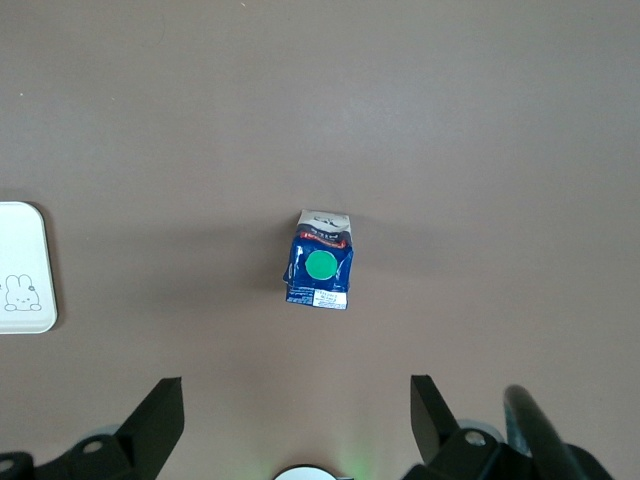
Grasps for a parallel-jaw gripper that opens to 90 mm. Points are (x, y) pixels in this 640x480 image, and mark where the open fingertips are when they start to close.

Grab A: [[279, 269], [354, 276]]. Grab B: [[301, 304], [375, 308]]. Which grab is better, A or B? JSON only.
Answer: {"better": "A", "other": "slips"}

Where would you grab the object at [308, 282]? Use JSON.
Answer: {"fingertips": [[280, 259], [356, 272]]}

